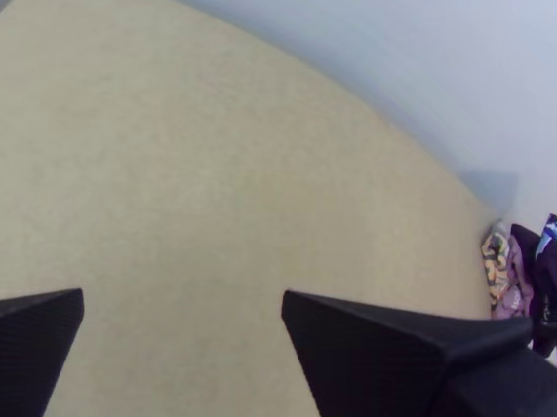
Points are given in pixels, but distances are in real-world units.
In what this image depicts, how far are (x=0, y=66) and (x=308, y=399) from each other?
19.56 inches

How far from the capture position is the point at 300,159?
1.374ft

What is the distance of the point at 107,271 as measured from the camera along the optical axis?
10.02 inches

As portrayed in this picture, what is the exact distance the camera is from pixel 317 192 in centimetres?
41.6

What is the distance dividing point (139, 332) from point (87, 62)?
0.961ft

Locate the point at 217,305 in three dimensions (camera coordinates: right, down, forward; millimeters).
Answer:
(-54, 90, 300)

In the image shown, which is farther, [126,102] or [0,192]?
[126,102]

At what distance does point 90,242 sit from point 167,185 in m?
0.09

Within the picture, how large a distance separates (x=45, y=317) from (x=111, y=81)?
1.054 feet

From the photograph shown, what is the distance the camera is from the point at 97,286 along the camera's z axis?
246mm

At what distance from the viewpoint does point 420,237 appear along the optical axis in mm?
519

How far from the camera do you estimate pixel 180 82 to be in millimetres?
361

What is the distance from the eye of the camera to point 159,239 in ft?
0.95

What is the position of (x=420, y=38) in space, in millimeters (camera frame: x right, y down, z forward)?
(248, -263, 461)

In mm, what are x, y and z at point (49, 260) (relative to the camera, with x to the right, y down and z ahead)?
(-186, 44, 229)

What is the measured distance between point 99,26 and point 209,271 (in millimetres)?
322

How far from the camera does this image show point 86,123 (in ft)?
0.93

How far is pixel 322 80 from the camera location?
1.671 feet

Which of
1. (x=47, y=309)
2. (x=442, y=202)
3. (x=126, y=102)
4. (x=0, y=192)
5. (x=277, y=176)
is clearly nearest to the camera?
(x=47, y=309)

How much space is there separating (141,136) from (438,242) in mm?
503

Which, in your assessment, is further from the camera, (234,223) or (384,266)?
(384,266)

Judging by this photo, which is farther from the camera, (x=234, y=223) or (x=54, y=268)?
(x=234, y=223)

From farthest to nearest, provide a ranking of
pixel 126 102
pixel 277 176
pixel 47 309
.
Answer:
pixel 277 176, pixel 126 102, pixel 47 309
